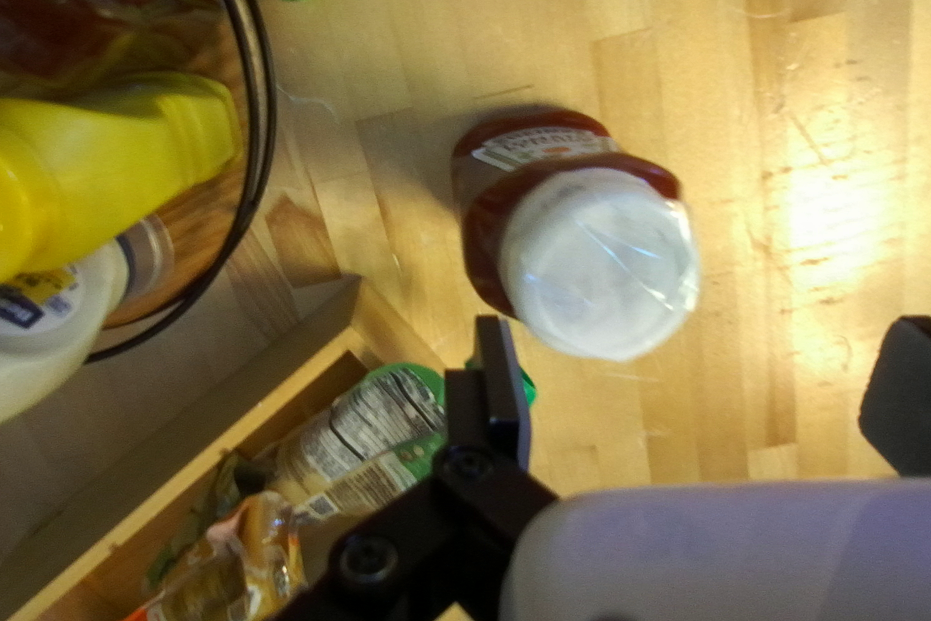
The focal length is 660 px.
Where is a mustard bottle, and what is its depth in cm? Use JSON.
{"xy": [5, 183], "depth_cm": 15.6}
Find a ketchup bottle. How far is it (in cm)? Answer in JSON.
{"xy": [580, 253], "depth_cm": 17.4}
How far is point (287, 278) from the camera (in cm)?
33.6
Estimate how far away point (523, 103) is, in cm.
30.4
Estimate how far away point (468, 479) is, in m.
0.10
